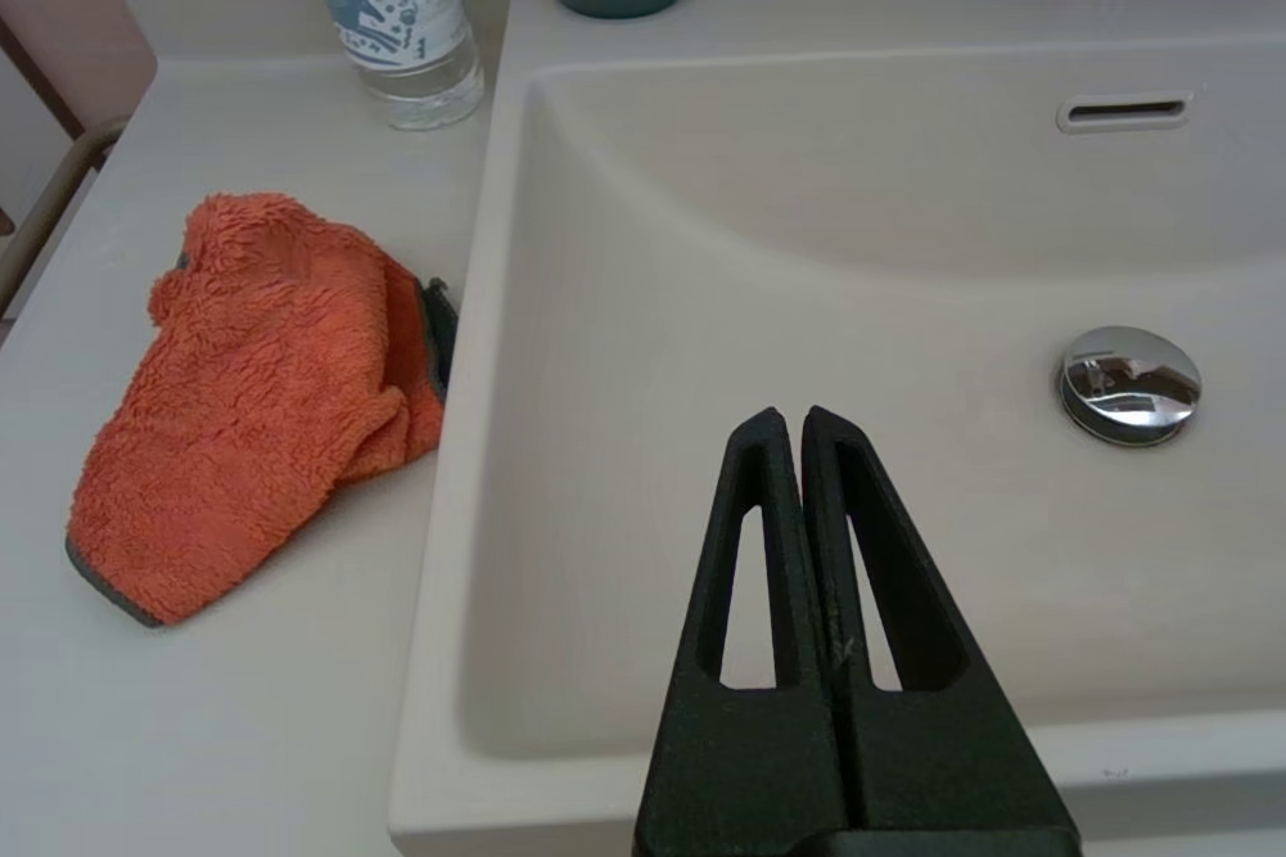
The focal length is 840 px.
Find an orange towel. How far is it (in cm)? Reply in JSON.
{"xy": [239, 398], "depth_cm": 29.3}
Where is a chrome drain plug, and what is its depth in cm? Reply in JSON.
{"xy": [1128, 382], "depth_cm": 41.8}
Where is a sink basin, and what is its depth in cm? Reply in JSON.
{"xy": [797, 296], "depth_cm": 45.8}
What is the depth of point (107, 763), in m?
0.28
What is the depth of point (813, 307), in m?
0.46
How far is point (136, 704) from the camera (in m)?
0.29
